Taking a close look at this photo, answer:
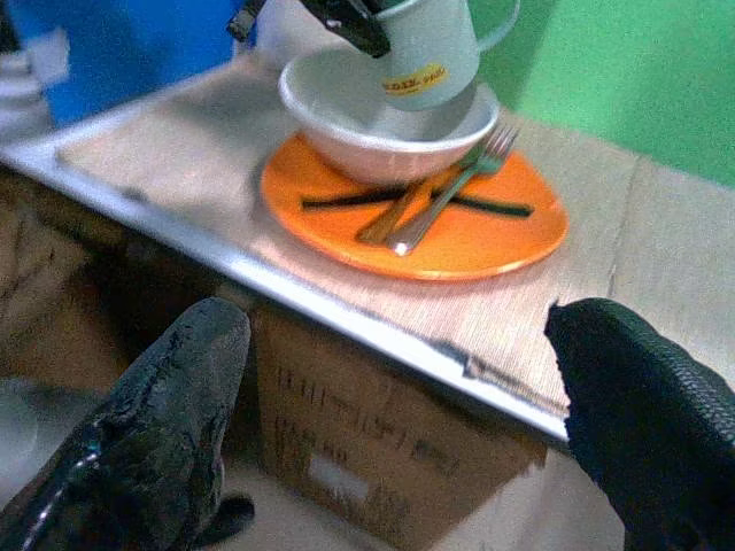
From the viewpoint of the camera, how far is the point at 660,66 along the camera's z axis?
1.431ft

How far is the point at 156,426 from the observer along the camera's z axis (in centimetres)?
6.4

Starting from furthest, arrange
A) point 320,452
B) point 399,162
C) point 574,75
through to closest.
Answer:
point 320,452, point 574,75, point 399,162

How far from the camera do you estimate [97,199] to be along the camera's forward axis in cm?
34.2

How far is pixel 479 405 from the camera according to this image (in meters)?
0.285

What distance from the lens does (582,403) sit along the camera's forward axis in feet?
0.286

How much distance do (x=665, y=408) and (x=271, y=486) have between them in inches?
35.40

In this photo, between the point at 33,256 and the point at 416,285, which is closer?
the point at 416,285

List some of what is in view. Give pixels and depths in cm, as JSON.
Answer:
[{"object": "round orange plate", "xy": [482, 235], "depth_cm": 34.8}, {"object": "metal fork", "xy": [454, 189], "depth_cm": 37.0}, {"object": "white round bowl", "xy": [385, 127], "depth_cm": 40.2}]

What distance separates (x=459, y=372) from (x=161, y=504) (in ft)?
0.780

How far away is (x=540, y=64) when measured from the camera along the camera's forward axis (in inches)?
18.86

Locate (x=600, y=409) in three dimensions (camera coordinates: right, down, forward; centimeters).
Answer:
(4.1, 2.4, 8.2)

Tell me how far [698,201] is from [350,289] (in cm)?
36.7

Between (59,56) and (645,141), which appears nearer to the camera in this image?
(59,56)

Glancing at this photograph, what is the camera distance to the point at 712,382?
2.59 inches

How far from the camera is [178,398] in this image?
0.069m

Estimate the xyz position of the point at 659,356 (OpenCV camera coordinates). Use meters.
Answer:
(0.045, 0.013, 0.071)

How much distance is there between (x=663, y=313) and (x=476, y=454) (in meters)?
0.249
